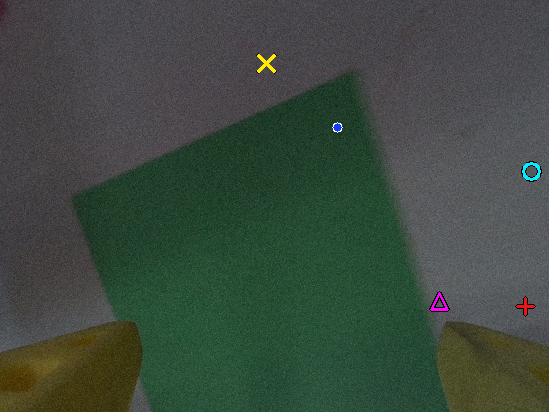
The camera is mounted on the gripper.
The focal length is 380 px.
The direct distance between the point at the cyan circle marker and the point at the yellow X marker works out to 10.7 cm.
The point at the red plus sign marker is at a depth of 13.0 cm.
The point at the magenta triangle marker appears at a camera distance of 14.5 cm.
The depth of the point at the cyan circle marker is 12.1 cm.
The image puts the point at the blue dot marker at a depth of 14.9 cm.
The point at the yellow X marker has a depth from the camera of 15.8 cm.
